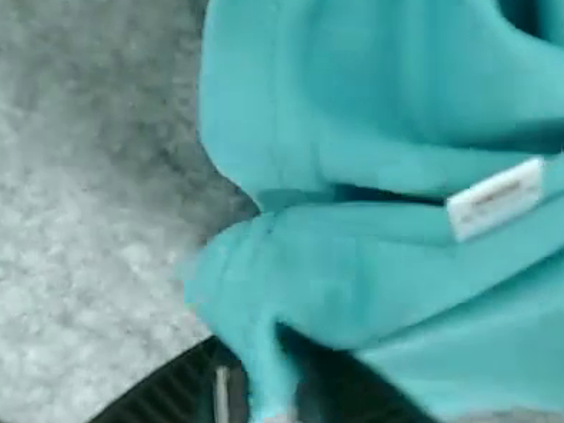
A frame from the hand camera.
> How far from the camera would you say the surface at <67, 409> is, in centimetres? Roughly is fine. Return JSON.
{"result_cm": 15}
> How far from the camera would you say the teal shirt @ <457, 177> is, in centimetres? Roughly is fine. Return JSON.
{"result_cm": 11}
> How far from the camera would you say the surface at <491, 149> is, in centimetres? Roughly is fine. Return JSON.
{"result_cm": 11}
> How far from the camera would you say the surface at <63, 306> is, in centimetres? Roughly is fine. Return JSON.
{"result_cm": 13}
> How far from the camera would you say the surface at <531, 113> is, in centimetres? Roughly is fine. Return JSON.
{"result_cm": 10}
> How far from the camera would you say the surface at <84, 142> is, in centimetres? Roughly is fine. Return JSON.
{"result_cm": 11}
